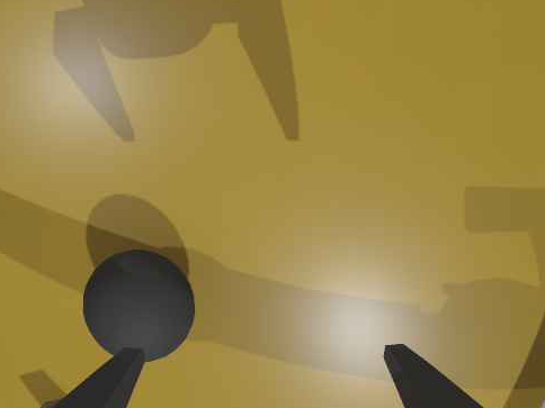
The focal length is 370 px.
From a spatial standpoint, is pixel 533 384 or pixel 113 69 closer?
pixel 113 69

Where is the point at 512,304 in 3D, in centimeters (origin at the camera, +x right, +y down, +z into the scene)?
(18.4, 7.5, 23.8)

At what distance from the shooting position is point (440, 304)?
0.777 feet

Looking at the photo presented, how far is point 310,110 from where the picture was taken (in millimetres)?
213

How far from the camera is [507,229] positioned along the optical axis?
0.743 ft

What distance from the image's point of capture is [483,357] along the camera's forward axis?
9.71 inches

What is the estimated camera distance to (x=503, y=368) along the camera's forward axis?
249mm

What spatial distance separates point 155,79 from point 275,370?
21.1cm

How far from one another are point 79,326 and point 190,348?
3.46 inches

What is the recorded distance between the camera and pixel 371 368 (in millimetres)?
247

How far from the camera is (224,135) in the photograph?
217 millimetres

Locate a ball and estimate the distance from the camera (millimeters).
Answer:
[139, 304], 173 millimeters

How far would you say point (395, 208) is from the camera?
22.4 cm

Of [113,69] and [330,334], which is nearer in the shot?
[113,69]

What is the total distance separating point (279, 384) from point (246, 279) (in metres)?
0.088

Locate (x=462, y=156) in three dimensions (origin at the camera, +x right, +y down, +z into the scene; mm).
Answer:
(122, -30, 217)

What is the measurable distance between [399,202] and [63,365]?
11.16 inches
